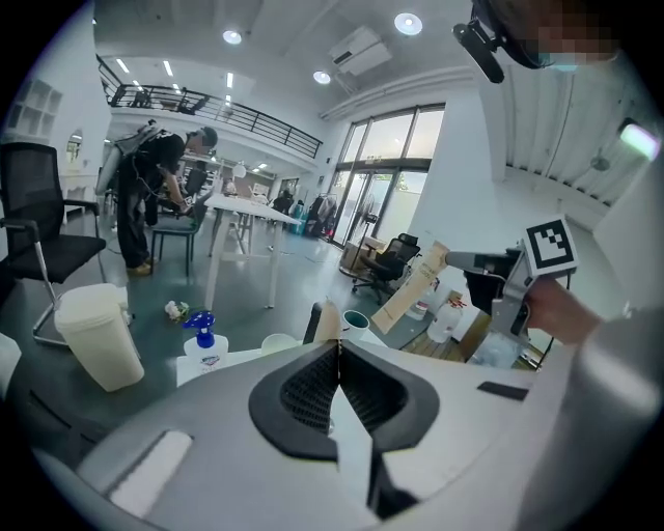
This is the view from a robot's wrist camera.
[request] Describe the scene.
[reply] A bright, high-ceilinged room with white walls holds tables, chairs and a pale bin, and a person in dark clothes bends over a chair. In front are dark gripper jaws, with a pump bottle and a cup just beyond them. On the right, a hand works another gripper that holds a tan strip.
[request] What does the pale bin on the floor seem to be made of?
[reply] It seems to be made of plastic.
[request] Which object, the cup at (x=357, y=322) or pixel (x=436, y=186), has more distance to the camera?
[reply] Pixel (x=436, y=186)
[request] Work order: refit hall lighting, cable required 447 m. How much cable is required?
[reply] The work order requires 447 m of cable.
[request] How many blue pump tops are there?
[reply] Just one
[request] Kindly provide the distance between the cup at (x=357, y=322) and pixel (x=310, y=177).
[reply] About 5.97 m
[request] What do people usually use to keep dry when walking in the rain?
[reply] An umbrella or raincoat
